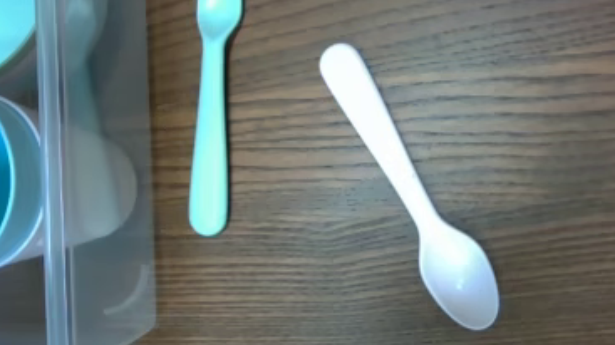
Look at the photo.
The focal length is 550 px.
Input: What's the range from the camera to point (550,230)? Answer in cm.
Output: Point (550,230) sits about 26.1 cm away.
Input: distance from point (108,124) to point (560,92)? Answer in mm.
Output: It's about 239 mm.
